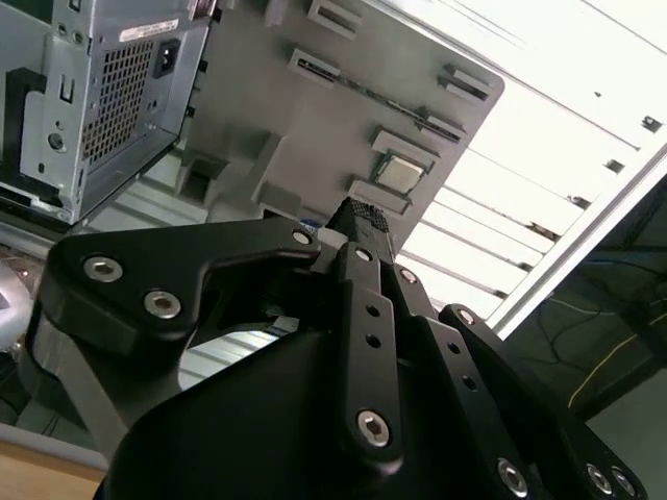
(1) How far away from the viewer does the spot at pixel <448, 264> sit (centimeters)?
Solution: roughly 41.9cm
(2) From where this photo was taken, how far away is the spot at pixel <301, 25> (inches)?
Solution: roughly 11.8in
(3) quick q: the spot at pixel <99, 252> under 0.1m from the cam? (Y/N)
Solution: Y
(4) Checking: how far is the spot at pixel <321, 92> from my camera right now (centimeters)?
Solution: roughly 32.5cm
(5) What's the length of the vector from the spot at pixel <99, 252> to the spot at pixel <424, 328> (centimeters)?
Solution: roughly 7.3cm
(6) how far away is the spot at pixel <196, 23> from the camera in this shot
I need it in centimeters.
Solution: roughly 27.3cm
